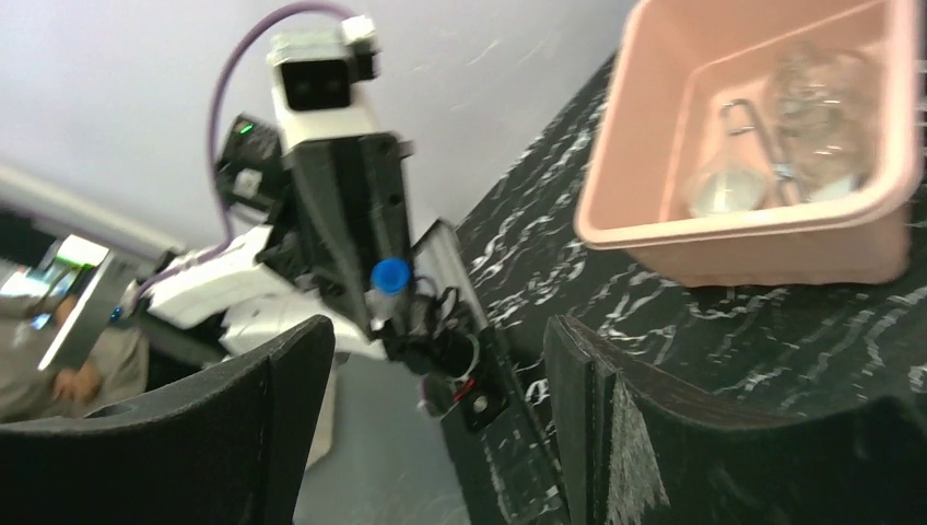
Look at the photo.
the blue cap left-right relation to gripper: left
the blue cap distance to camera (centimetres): 19.0
